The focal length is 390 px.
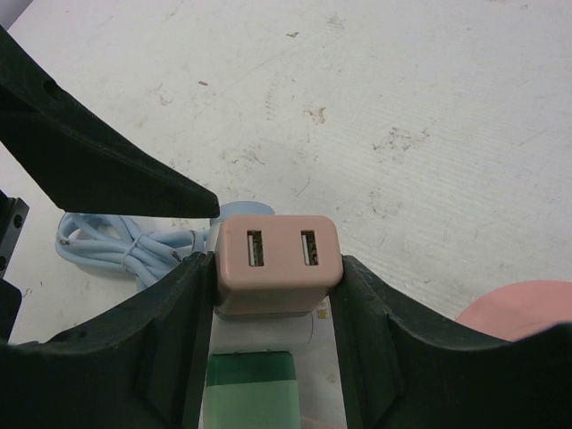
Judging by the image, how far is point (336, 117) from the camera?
293mm

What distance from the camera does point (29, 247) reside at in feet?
1.137

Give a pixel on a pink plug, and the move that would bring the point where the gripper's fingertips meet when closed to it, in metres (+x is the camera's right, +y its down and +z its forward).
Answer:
(278,264), offset (0.003, -0.002, -0.027)

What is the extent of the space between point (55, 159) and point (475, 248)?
0.709ft

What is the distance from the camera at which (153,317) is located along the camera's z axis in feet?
0.272

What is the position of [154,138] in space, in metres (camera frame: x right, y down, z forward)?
(-0.120, -0.069, 0.350)

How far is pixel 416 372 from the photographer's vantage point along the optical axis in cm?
5.8

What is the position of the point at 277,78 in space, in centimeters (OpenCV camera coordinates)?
(-0.7, -11.6, 32.9)

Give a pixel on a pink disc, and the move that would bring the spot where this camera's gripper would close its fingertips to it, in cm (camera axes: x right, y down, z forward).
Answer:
[547, 308], offset (12.3, 2.5, 2.6)

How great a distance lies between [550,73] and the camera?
251 mm

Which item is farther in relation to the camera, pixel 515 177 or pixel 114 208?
pixel 515 177

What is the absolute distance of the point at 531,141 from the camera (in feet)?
0.780

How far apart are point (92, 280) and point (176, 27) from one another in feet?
0.898

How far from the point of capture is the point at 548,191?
223 millimetres

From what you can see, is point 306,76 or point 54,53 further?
point 54,53

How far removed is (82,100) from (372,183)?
0.330m

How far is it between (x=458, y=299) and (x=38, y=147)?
215 millimetres

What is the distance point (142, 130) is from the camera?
359 mm

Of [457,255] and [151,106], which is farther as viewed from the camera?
[151,106]
